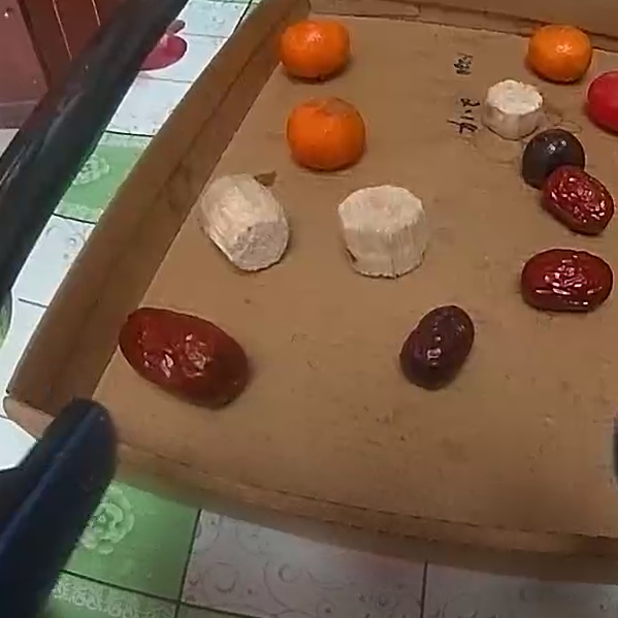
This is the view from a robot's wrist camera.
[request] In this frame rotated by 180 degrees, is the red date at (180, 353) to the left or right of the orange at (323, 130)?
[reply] right
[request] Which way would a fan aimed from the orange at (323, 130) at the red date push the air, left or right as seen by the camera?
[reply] left
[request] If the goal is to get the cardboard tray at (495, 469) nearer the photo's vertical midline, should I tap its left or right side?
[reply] right
